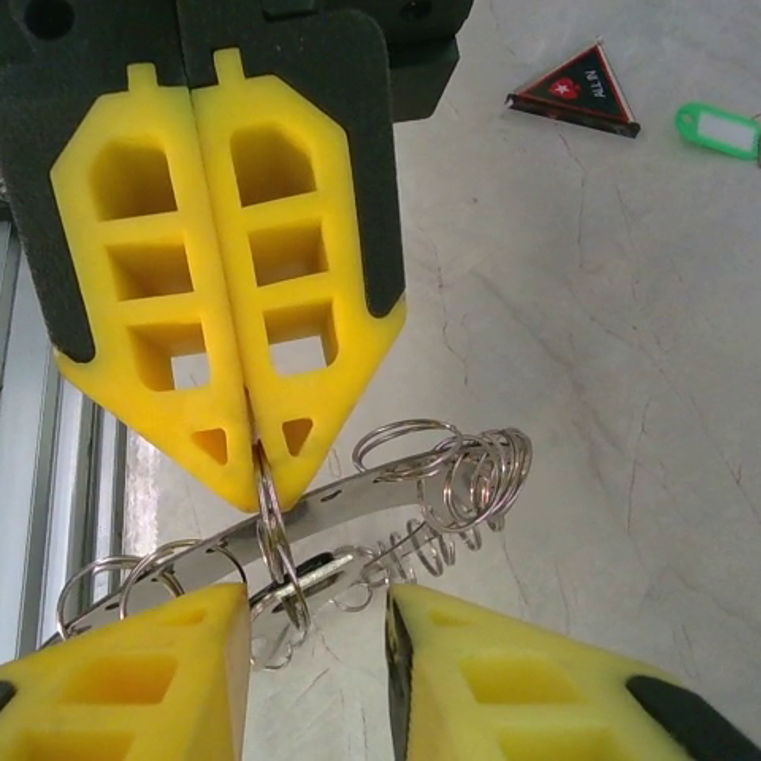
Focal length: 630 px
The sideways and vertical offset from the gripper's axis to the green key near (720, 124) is 20.6 centimetres to the right and 5.2 centimetres up.
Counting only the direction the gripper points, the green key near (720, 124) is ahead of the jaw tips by 27.1 centimetres.
